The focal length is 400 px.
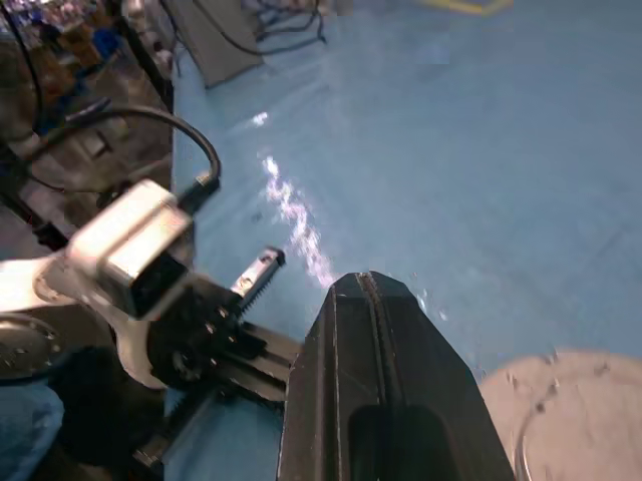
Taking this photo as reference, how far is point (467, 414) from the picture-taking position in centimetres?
6.1

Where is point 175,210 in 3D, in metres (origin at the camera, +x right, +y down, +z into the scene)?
(-0.056, -0.012, 0.159)

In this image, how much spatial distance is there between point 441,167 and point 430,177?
0.042 ft

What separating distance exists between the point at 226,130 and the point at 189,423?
383 millimetres

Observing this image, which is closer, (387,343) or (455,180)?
(387,343)

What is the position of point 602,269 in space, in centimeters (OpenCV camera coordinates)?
(14.7, 1.5, 20.2)

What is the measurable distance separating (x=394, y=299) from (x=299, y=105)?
0.425m

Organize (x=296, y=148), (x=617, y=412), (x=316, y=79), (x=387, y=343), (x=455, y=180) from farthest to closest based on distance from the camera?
(x=316, y=79) → (x=296, y=148) → (x=455, y=180) → (x=617, y=412) → (x=387, y=343)

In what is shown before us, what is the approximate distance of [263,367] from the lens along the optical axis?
191mm

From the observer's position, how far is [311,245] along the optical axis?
28.8 cm

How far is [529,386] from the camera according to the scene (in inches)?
5.99

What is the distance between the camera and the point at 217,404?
0.219 meters

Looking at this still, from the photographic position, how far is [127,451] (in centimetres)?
19.3

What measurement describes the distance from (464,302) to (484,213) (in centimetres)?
6.9

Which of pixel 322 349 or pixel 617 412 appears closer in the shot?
pixel 322 349

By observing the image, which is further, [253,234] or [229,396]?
[253,234]

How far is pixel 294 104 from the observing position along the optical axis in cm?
47.7

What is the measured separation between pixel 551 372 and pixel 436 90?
0.304 meters

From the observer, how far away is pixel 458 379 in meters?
0.066

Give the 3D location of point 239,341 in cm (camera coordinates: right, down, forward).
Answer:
(-3.9, 5.1, 20.2)

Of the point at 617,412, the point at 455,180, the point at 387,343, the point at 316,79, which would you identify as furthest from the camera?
the point at 316,79

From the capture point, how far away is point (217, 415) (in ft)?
0.701

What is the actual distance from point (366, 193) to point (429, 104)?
12.9cm
